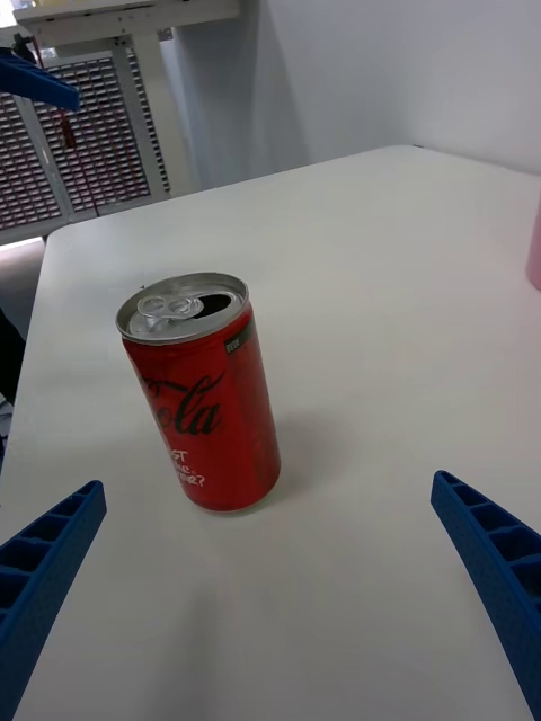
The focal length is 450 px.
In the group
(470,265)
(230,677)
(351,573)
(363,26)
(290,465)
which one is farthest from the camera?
(363,26)

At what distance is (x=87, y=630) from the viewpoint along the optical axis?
0.582ft

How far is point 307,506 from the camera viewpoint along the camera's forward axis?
210mm

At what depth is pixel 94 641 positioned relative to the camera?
0.173m

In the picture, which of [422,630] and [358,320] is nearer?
[422,630]

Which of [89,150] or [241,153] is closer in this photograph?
[241,153]

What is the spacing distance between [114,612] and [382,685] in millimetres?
108

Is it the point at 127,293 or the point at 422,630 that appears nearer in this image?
the point at 422,630

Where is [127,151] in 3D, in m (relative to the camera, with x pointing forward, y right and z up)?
(3.027, -0.950, 1.463)

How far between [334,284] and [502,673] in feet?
0.969

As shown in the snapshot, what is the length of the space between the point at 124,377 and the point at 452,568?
23.7 centimetres

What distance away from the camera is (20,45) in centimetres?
115.4

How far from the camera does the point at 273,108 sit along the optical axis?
1.275 metres

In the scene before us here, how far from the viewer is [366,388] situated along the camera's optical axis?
271mm

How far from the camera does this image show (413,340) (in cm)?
30.4

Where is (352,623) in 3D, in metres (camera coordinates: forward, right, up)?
(0.166, 0.033, -0.098)

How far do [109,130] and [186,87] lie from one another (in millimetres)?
1057

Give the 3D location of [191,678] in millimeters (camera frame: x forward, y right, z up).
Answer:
(158, -27, -114)

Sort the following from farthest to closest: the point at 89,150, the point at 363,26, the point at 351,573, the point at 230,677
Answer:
the point at 89,150
the point at 363,26
the point at 351,573
the point at 230,677

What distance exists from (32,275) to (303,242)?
278.7 cm

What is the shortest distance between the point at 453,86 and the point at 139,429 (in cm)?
68.5

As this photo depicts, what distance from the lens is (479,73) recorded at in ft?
1.962

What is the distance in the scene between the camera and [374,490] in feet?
0.695
